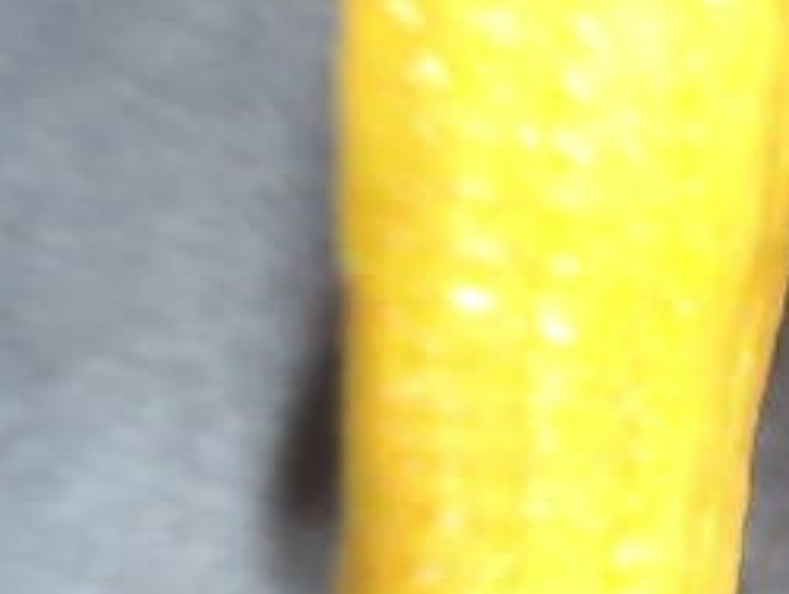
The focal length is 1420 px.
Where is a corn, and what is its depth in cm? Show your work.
Location: (575, 368)
Opposite edges: (345, 420), (756, 431)
Size in pixels = sqrt((756 - 345)^2 + (431 - 420)^2) = 411 px
True size ≈ 3.6 cm
Depth = focal length * true size / size in pixels = 1420 * 3.6 / 411 = 12.4 cm
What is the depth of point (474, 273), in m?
0.115
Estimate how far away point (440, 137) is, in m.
0.114
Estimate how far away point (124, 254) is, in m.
0.153
